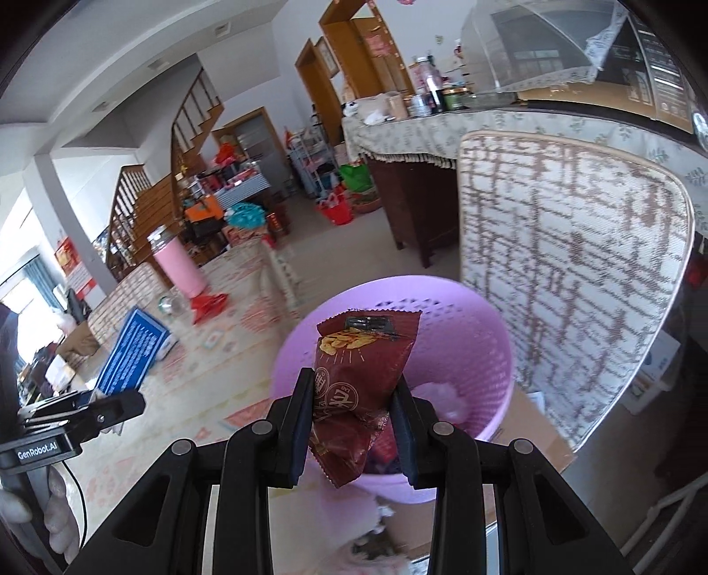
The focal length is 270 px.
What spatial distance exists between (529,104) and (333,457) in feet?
2.786

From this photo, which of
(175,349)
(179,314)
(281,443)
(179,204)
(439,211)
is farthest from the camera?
(179,204)

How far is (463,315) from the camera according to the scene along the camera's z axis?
0.266 m

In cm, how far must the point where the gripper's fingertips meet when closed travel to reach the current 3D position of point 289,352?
14.4

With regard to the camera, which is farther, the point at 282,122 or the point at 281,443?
the point at 282,122

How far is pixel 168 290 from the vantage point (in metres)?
0.746

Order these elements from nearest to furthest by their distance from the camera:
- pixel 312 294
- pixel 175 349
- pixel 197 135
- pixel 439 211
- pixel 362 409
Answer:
1. pixel 362 409
2. pixel 175 349
3. pixel 439 211
4. pixel 312 294
5. pixel 197 135

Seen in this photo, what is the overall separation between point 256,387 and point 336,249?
2.074m

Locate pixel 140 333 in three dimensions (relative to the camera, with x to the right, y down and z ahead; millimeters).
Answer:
(-143, 19, 146)

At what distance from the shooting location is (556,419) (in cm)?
36.3

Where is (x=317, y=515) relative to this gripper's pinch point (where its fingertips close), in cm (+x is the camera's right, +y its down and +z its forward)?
(-2.5, 11.9, 2.7)

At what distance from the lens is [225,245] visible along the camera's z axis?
275.1cm

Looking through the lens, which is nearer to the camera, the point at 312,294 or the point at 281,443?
the point at 281,443

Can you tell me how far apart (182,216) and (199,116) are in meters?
2.826

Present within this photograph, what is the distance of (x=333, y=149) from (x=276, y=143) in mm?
1530

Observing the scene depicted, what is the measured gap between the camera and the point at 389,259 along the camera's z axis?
6.058 feet

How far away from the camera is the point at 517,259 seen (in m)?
0.375

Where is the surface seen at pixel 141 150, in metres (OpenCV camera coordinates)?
(-4.160, -3.106, 3.571)

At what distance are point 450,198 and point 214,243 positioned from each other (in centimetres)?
249.2

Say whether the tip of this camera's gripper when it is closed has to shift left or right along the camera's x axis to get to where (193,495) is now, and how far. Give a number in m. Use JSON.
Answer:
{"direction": "left", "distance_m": 0.044}

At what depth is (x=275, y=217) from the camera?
9.771 ft

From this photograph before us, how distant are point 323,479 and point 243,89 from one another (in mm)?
5397

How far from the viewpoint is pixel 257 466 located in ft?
0.204

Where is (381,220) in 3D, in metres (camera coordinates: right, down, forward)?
(0.296, -0.786, 2.423)

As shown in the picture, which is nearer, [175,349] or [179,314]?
[175,349]

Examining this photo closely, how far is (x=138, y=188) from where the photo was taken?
3613 millimetres

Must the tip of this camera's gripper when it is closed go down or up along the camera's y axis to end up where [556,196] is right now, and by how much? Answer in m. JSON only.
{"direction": "up", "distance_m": 0.178}
